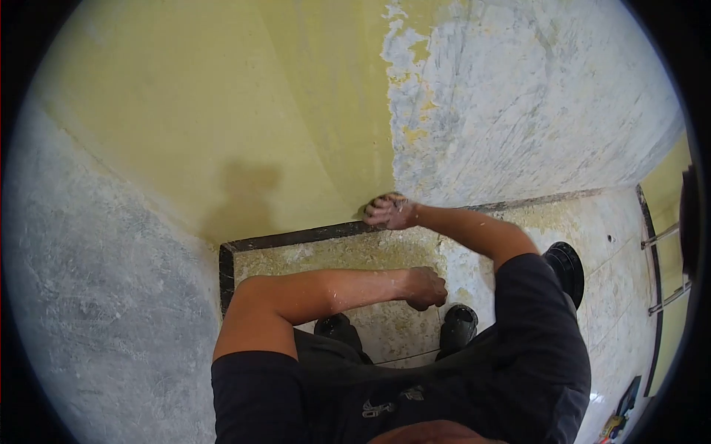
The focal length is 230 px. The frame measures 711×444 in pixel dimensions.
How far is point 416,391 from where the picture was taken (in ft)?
0.775

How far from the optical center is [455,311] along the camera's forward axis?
2.048 feet

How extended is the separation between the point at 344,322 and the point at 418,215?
387mm

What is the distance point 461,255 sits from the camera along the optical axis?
0.715 metres

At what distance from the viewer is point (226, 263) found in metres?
0.706

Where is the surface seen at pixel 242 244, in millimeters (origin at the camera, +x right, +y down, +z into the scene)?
(-375, 75, 720)

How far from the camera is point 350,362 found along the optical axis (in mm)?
320

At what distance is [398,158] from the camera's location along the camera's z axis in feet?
1.380

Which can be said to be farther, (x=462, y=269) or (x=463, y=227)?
(x=462, y=269)

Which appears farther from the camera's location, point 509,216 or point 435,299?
point 509,216

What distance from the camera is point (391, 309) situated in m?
0.671

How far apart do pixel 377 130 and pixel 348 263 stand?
1.582 ft

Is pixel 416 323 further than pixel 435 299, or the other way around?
pixel 416 323

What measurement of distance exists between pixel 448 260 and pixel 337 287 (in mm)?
547

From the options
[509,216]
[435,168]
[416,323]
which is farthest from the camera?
[509,216]

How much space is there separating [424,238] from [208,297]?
0.722m

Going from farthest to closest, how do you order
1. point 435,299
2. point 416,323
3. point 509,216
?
point 509,216 > point 416,323 > point 435,299

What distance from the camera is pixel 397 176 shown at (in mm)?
478

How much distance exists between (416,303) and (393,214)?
23.1 cm

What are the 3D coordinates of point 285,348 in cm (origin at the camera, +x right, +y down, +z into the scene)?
(-6.9, 13.3, 20.8)

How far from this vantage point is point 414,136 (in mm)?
366

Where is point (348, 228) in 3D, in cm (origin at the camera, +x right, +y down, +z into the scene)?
(-0.7, 1.9, 71.8)

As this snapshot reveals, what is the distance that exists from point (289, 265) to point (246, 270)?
6.61 inches
